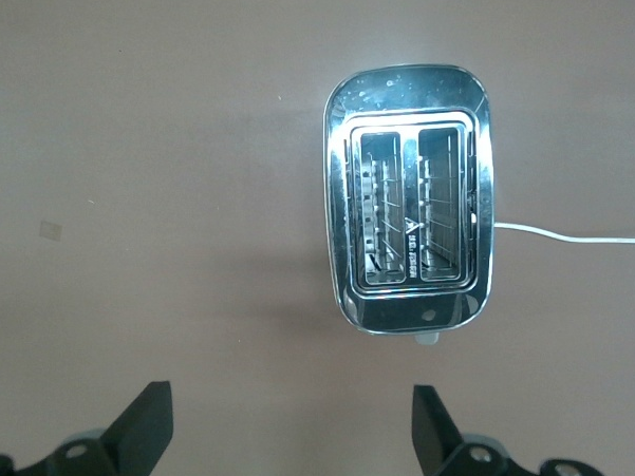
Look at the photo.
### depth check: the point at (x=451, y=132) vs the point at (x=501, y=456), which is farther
the point at (x=451, y=132)

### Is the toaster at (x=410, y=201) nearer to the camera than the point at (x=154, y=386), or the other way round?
the point at (x=154, y=386)

